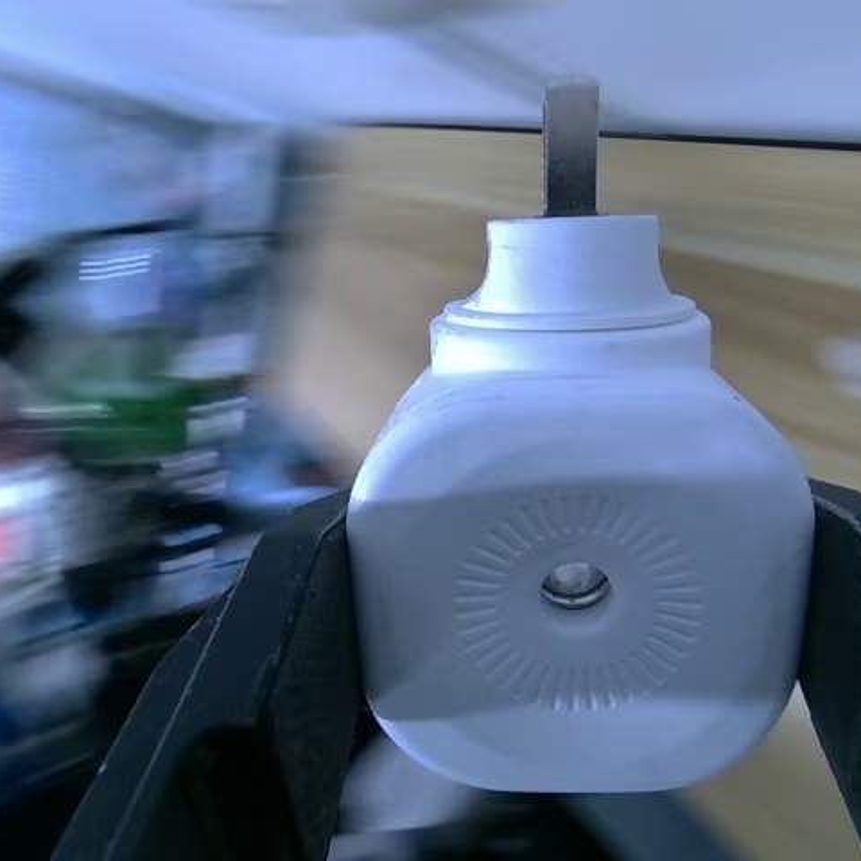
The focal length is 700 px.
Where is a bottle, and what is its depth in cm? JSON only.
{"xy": [578, 521], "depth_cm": 7.9}
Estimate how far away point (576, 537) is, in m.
0.080
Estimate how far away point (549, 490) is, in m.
0.077
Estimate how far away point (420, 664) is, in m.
0.084
